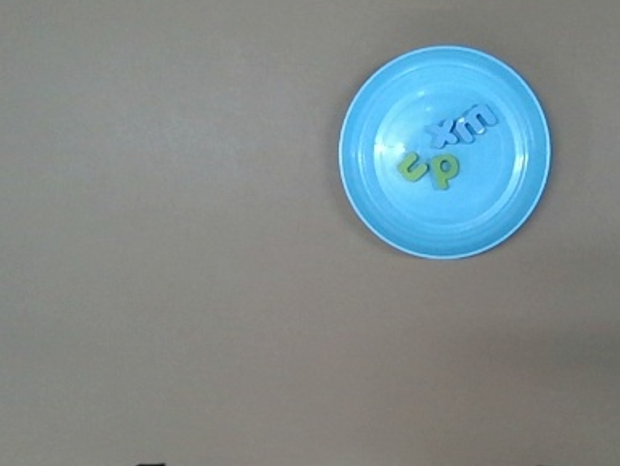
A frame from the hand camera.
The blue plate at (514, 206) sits 58.1 centimeters from the camera.
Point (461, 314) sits 61.4 centimeters from the camera.
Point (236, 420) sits 66.5 centimeters from the camera.
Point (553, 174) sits 58.8 centimeters from the camera.
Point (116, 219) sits 67.0 centimeters from the camera.
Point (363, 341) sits 63.4 centimeters from the camera.
